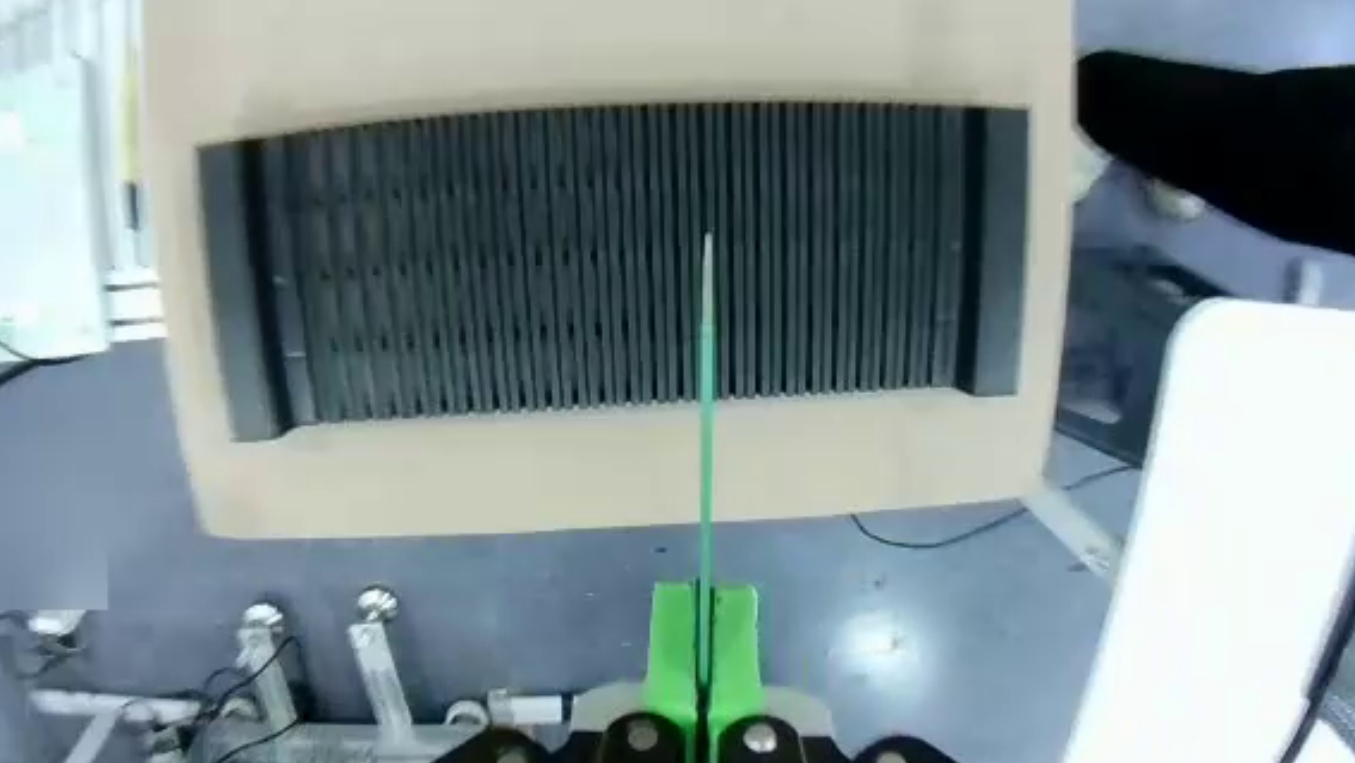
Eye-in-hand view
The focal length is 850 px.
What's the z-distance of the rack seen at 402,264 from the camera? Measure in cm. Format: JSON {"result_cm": 47.2}
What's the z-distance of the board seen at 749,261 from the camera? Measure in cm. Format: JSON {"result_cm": 49.2}
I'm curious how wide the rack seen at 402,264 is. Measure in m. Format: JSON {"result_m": 0.177}
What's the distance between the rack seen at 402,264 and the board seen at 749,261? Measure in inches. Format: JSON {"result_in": 8.0}
